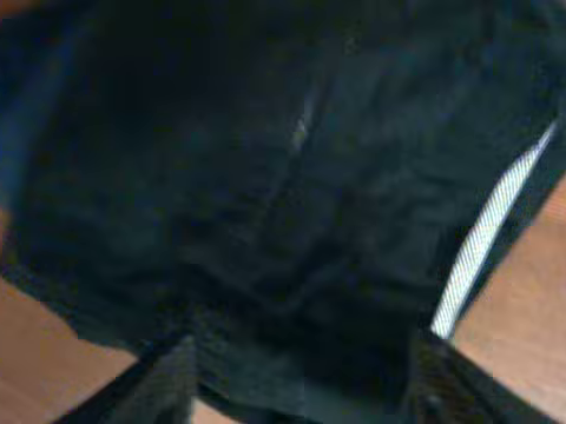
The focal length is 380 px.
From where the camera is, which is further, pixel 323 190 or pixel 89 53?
pixel 89 53

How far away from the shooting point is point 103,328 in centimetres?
28.4

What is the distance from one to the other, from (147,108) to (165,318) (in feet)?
0.517

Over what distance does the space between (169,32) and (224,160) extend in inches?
4.45

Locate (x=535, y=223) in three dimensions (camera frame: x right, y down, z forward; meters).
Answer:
(0.162, 0.007, 0.235)

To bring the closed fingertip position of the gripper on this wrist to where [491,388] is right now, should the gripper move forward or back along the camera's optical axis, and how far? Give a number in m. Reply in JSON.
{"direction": "back", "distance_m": 0.033}

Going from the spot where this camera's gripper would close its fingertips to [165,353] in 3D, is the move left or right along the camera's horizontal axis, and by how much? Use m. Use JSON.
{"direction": "left", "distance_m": 0.029}

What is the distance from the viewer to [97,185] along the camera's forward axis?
299 millimetres

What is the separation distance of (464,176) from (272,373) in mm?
185

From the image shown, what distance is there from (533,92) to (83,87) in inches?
13.23

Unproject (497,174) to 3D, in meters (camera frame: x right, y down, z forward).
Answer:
(0.144, -0.025, 0.248)

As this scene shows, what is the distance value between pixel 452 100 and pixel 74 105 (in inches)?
11.30

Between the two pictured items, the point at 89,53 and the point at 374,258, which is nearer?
the point at 374,258

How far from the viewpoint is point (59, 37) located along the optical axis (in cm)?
32.2

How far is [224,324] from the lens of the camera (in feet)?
0.873

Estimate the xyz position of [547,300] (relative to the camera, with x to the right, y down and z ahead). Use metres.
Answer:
(0.166, 0.056, 0.228)

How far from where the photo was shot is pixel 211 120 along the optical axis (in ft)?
0.949

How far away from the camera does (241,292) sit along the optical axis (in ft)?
0.878

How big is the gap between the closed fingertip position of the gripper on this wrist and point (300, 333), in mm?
168

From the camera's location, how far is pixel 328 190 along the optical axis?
0.871 ft

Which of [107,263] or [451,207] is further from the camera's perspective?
[107,263]

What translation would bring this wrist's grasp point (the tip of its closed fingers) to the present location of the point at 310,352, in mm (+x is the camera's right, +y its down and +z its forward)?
(14, 59, 157)

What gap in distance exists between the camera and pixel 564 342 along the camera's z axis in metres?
0.223

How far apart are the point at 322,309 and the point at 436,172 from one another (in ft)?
0.395

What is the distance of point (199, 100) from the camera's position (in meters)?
0.292
